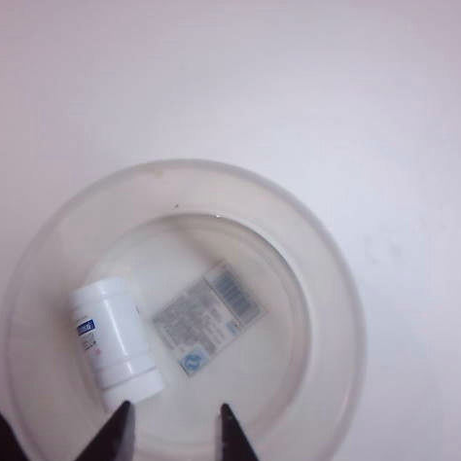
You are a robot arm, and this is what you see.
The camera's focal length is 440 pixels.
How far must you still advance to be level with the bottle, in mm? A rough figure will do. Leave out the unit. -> 108
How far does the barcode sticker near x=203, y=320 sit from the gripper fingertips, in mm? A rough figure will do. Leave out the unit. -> 164
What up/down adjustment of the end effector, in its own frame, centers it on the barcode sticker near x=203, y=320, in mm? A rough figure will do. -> 98 down
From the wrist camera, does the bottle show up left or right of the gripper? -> left
